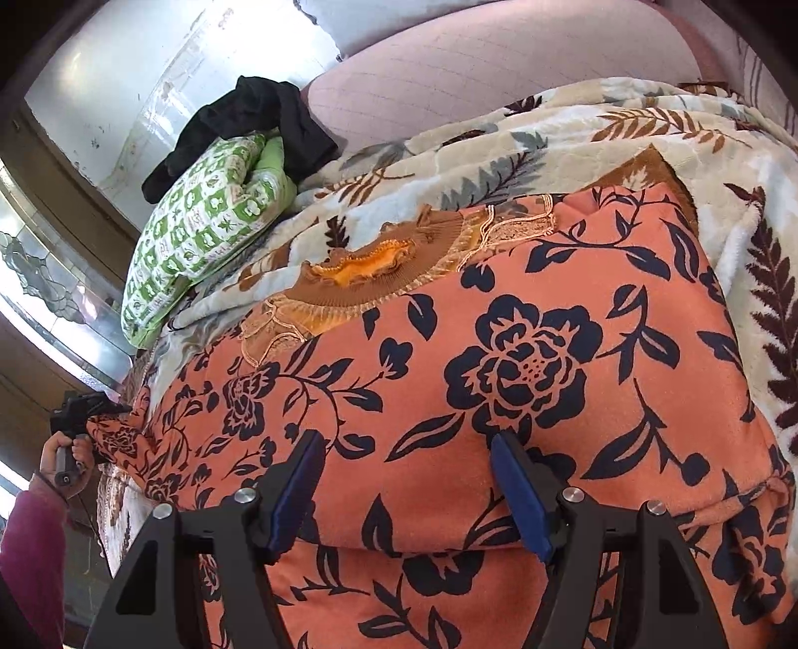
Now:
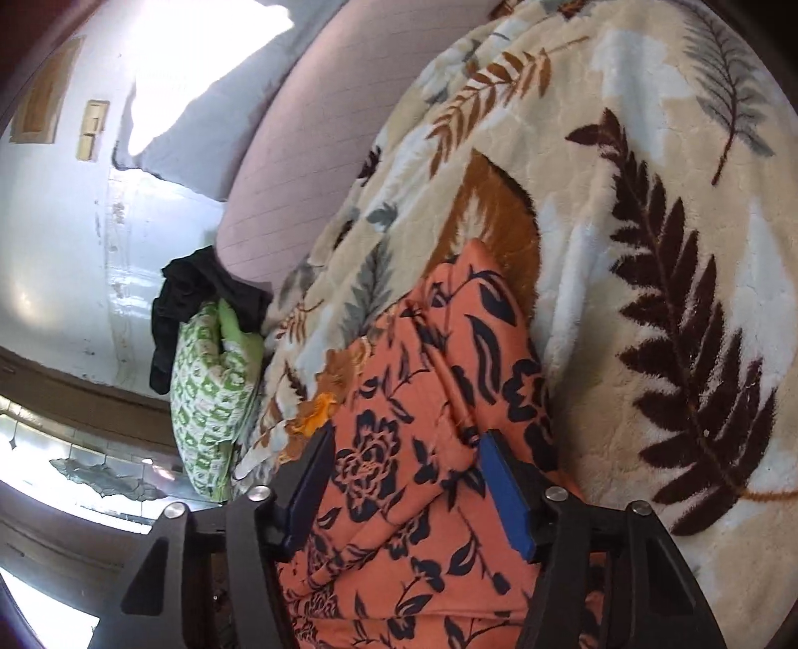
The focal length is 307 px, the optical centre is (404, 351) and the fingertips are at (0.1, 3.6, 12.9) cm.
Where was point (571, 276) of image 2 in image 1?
[735, 250]
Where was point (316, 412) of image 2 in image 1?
[371, 257]
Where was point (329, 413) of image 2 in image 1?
[398, 259]
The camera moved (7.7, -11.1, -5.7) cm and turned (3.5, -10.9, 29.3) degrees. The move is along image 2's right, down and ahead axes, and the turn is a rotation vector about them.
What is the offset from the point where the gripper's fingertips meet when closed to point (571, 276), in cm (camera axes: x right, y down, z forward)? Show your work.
Same point in image 1: (735, 250)
Lens distortion: too large to triangulate
Estimated depth ≈ 12.1 cm
Right of the camera ≈ 7.6 cm
Down from the camera ≈ -3.4 cm
From the fingertips = (right, down, depth) - fingertips = (7.6, -3.4, 12.1) - (0.1, 3.6, 12.9) = (7.5, -7.0, -0.8) cm
Between the fingers? no
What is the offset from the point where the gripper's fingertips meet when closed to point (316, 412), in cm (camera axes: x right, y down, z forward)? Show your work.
Same point in image 1: (371, 257)
Lens distortion: small
Without the rotation = (371, 257) rotated by (-3.5, 10.9, -29.3) degrees = (391, 291)
Disparity in y = 291 - 412 = -121 px
Pixels from centre = 291 - 351 = -60 px
Depth = (focal length · move down - pixels from centre · move ahead) / disparity = (307 · (-11.1) - (-60) · (-5.7)) / (-121) = (-3407.7 - 342) / (-121) = -3749.7 / (-121) = 31.0 cm
Right of the camera ≈ -9.2 cm
Down from the camera ≈ 6.5 cm
From the fingertips = (right, down, depth) - fingertips = (-9.2, 6.5, 31.0) - (0.1, 3.6, 12.9) = (-9.3, 2.9, 18.1) cm
Between the fingers? no
